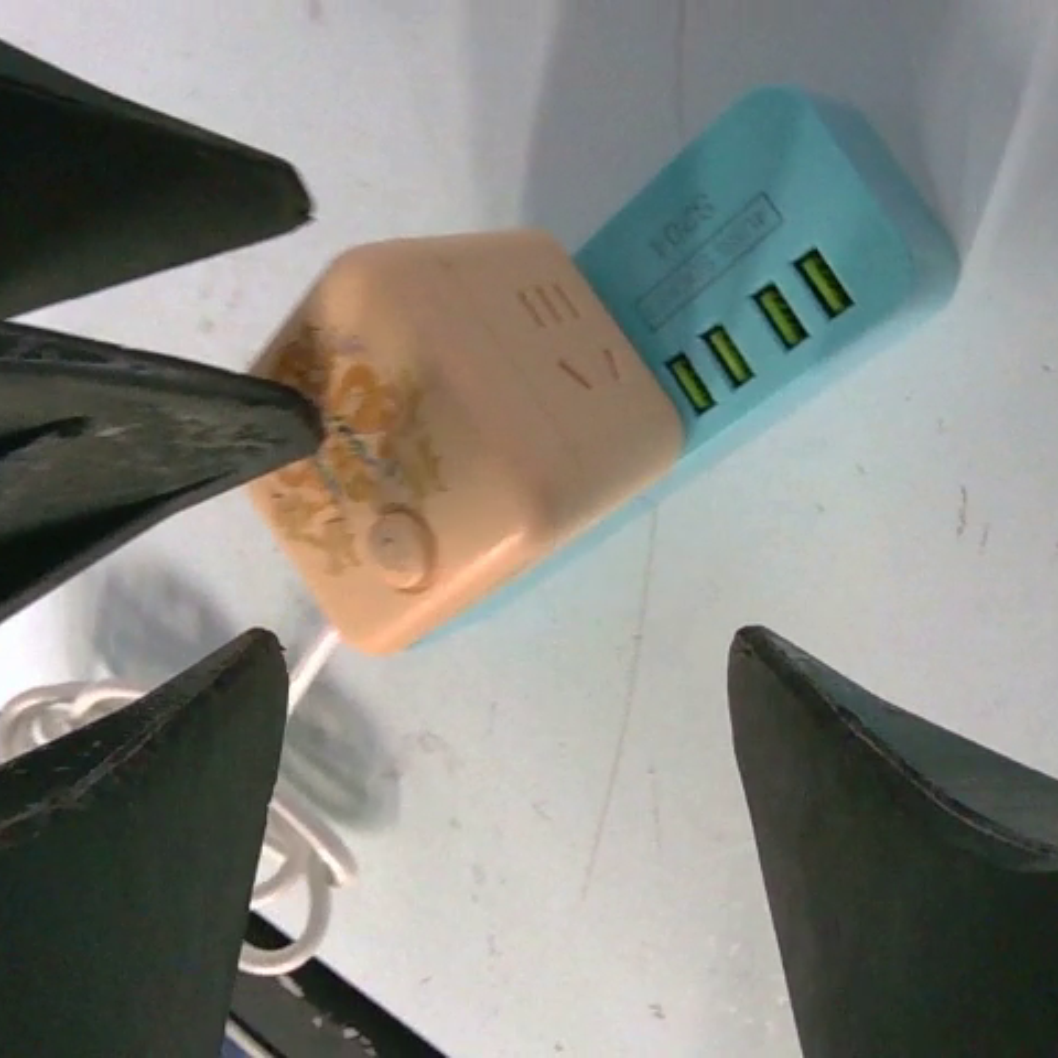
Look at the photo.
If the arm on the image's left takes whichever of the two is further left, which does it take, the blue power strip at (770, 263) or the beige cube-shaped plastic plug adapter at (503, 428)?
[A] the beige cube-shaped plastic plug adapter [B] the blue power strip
A
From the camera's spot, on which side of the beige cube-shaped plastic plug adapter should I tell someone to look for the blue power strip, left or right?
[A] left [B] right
B
